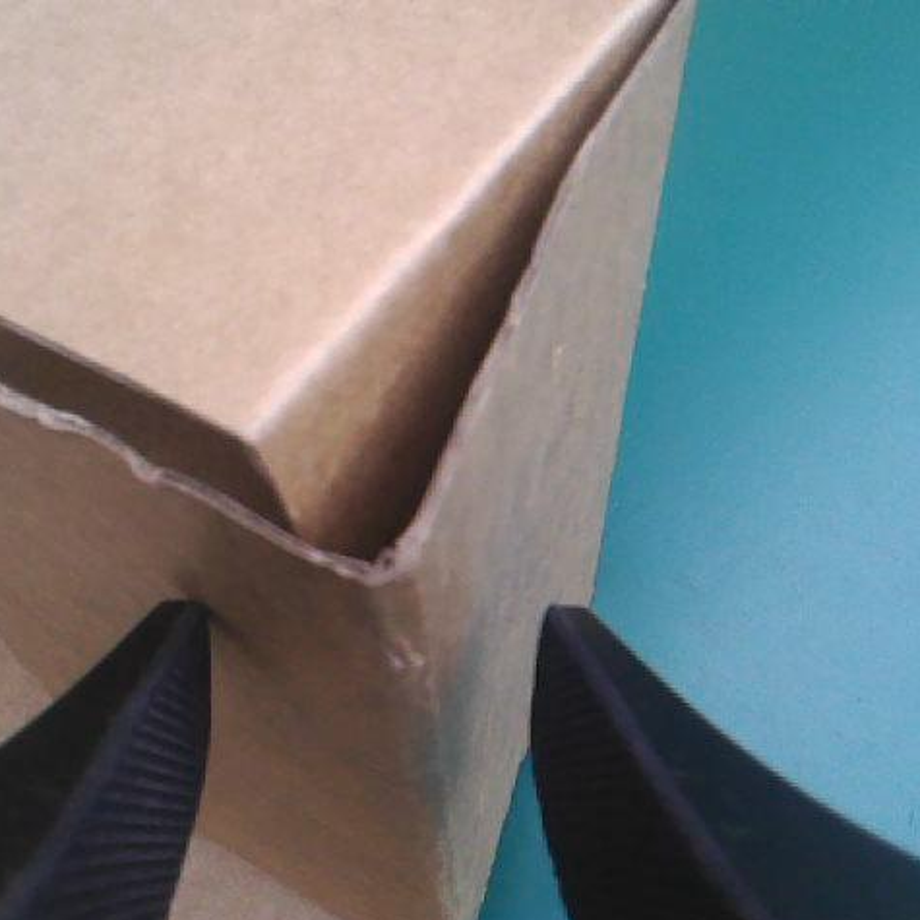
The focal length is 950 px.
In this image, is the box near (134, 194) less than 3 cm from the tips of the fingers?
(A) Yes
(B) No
B
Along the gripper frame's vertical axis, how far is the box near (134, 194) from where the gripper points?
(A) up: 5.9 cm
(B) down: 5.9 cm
A
